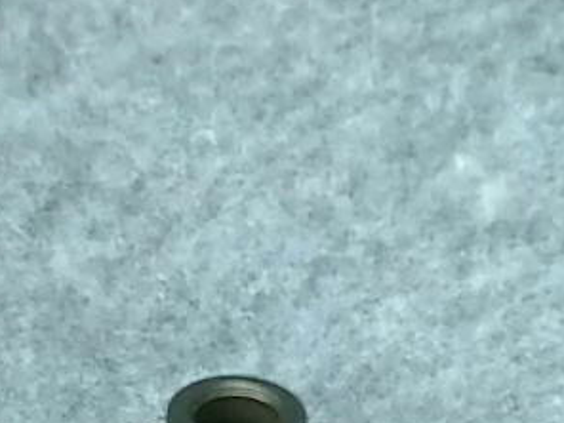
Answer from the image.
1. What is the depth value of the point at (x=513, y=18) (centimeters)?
13.4 centimetres
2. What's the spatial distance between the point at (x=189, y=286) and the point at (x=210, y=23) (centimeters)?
4.3 centimetres
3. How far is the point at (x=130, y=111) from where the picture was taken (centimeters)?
14.4 centimetres
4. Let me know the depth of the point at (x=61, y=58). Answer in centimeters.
14.5 centimetres
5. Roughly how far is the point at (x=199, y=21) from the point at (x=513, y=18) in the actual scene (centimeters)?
4.9 centimetres
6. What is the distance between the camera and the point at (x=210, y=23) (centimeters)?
14.1 centimetres
